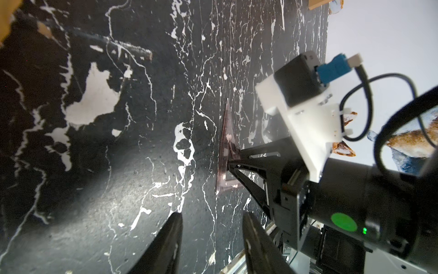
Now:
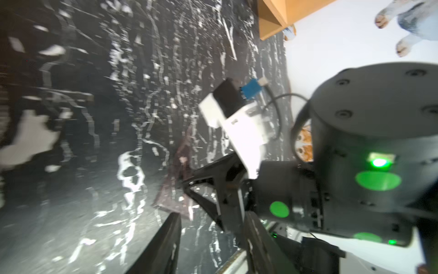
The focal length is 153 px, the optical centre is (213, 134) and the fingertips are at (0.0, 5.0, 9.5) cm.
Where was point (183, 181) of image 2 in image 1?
[229, 161]
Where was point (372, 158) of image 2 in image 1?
out of view
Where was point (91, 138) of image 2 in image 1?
[152, 103]
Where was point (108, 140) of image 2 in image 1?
[165, 108]
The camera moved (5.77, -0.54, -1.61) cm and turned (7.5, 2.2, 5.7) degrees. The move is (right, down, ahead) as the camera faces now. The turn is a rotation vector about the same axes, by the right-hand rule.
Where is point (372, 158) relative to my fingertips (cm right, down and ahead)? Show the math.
Match in image 1: out of view, so can't triangulate
Depth by eye ≈ 8.1 cm
Right of the camera = (x - centre x) * depth / focal length = (372 - 213) * 8.1 / 153 = 8.4 cm
Down from the camera = (y - centre y) * depth / focal length = (158 - 134) * 8.1 / 153 = 1.3 cm
From the fingertips = (right, down, depth) - fingertips = (8.4, 1.3, 8.1) - (0.0, 5.0, 9.5) = (8.4, -3.7, -1.4) cm
Would the fingertips close on that exact spot? no
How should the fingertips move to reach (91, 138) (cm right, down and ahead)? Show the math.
Match in image 1: (152, 103)
Lens distortion: small
Without the rotation = (152, 103) rotated by (-7.5, -2.2, -5.7) degrees = (144, 130)
Disparity in x = 144 - 91 = 53 px
Pixels from centre = 144 - 213 = -69 px
Depth = (focal length * move right - pixels from centre * move ahead) / disparity = (153 * 5.77 - (-69) * (-1.61)) / 53 = (882.81 - 111.09) / 53 = 771.72 / 53 = 14.6 cm
Right of the camera = (x - centre x) * depth / focal length = (91 - 213) * 14.6 / 153 = -11.6 cm
Down from the camera = (y - centre y) * depth / focal length = (138 - 134) * 14.6 / 153 = 0.4 cm
From the fingertips = (right, down, depth) - fingertips = (-11.6, 0.4, 14.6) - (0.0, 5.0, 9.5) = (-11.6, -4.6, 5.1) cm
Would the fingertips close on that exact spot? no
